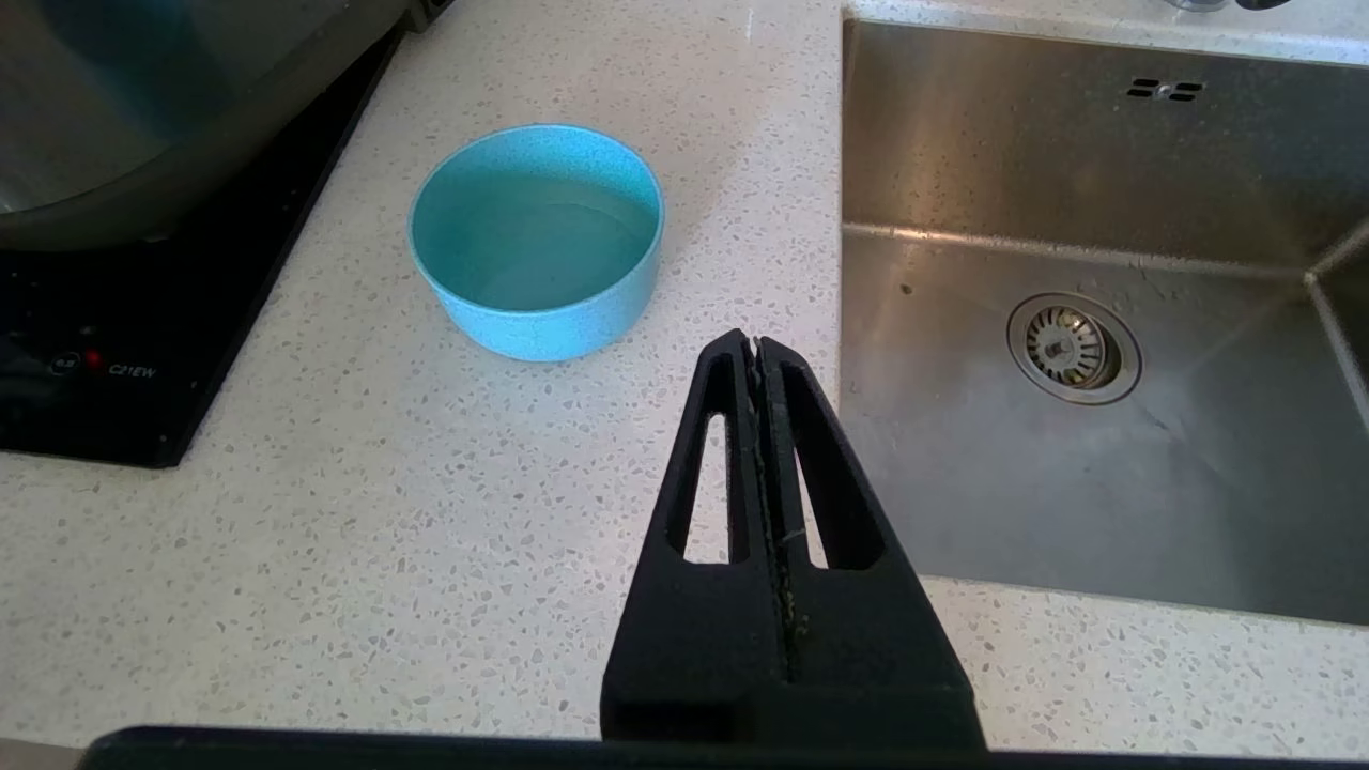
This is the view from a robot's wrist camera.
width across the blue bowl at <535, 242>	11 cm
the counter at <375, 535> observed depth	28 cm
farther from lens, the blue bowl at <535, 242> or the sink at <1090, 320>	the sink
